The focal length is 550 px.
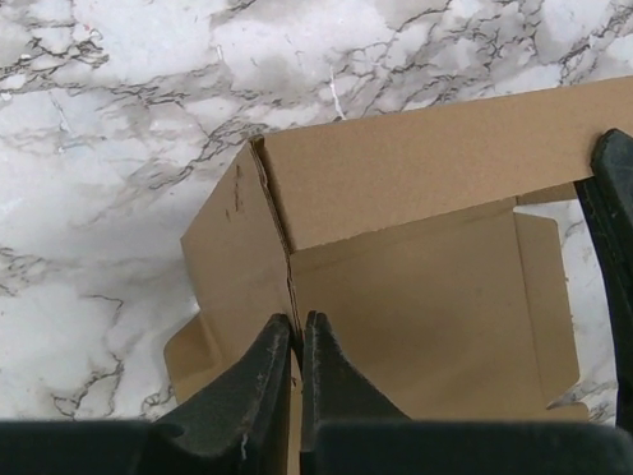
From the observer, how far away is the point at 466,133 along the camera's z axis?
0.508 feet

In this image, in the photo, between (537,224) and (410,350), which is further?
(537,224)

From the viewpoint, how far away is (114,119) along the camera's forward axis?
0.775ft

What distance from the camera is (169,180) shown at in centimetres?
24.7

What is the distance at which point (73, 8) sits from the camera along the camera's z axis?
0.747 ft

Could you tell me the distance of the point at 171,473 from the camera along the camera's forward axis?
0.041m

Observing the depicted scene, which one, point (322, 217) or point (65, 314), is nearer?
point (322, 217)

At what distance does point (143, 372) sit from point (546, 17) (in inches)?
12.14

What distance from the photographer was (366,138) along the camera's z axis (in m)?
0.145

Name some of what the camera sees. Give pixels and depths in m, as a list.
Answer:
- paper box (419, 299): 0.293 m

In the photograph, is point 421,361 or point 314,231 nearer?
point 314,231

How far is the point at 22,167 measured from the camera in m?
0.222

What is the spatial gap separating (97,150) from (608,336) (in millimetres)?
344

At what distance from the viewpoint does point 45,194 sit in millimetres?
226

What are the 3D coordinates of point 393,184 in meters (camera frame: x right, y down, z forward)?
(0.020, -0.014, 0.143)

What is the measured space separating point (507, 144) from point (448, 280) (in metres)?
0.150

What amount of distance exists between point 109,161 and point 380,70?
0.144m

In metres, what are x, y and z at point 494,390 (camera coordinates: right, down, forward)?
(0.101, 0.087, 0.309)
